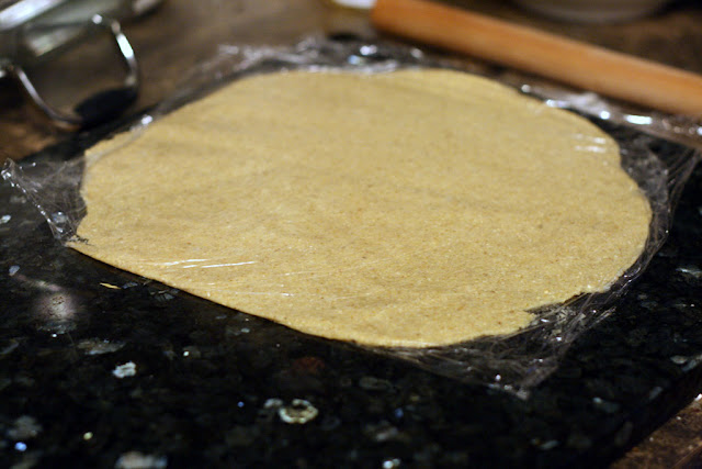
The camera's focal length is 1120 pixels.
the rolled out dough at [371, 205] distance from lens: 600 millimetres
the metal handle at [98, 100] z distance from camera: 726 millimetres
distance from camera to point [674, 392]: 512 millimetres
straight-line distance the metal handle at [98, 100] to the rolled out dough at [371, 205]: 228 millimetres
point [428, 119] camera depth: 680 millimetres
Euclidean distance point [30, 330] to point [700, 140]: 410 millimetres
